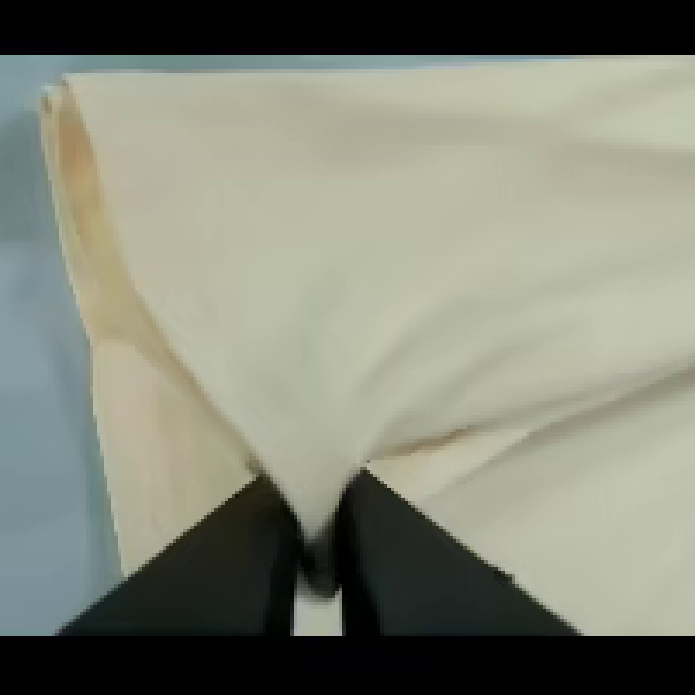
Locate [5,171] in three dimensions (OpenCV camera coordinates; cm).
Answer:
(-8.7, -4.5, 21.0)

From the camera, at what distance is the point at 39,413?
0.727 feet

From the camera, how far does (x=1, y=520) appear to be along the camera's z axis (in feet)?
0.726

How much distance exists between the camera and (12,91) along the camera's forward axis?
0.208 metres

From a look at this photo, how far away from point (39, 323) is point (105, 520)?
0.058m

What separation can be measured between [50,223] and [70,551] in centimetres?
9.1

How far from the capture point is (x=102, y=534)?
23.2 centimetres

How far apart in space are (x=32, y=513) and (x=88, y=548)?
18 millimetres

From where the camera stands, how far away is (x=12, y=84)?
20.8cm

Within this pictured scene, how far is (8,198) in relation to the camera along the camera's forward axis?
0.691 ft

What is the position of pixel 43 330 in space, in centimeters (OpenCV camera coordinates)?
(-8.1, -0.5, 21.9)

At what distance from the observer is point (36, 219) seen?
0.702 feet

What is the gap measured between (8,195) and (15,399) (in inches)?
2.10

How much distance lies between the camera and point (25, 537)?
22.4 centimetres

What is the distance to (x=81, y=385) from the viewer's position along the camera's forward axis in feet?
0.739

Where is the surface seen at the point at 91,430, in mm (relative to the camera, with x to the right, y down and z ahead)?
(-71, 23, 227)
